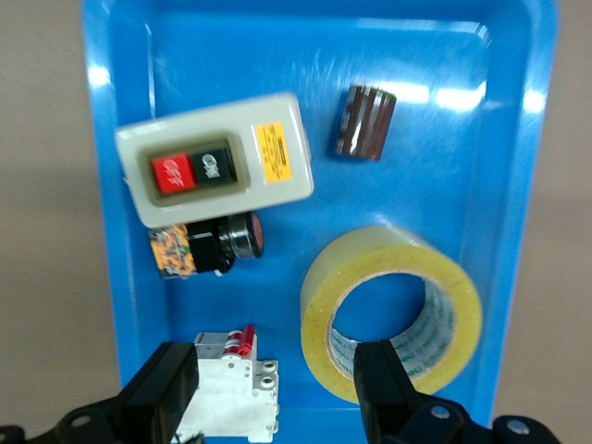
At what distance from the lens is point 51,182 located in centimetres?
24.1

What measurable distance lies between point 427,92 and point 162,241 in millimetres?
195

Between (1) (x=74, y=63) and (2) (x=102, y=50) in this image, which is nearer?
(2) (x=102, y=50)

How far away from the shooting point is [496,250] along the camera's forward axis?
0.766 ft

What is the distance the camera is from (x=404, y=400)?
107mm

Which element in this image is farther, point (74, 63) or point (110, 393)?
point (110, 393)

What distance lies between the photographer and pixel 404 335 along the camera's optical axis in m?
0.272

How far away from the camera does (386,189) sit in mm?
248

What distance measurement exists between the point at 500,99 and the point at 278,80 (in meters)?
0.140

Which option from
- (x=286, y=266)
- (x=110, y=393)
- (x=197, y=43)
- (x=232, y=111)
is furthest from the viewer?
(x=110, y=393)

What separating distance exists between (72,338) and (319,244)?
7.85 inches

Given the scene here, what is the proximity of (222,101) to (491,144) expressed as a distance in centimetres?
17.7

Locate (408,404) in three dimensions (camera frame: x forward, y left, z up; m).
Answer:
(0.104, -0.032, -0.052)

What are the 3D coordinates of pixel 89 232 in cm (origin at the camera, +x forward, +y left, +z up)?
(25.0, 14.7, -0.5)

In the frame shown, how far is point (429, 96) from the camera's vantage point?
23.4 centimetres

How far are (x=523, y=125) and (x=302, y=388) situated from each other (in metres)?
0.241

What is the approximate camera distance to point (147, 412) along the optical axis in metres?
0.103

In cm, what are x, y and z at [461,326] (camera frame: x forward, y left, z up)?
(22.2, -10.1, -6.2)

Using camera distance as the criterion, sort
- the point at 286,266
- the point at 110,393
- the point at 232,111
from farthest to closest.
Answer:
the point at 110,393 → the point at 286,266 → the point at 232,111

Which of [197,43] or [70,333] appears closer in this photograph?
[197,43]

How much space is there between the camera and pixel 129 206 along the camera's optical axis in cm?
21.8

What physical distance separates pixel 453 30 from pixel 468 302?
17.1 centimetres

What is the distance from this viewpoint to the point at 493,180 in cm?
23.1
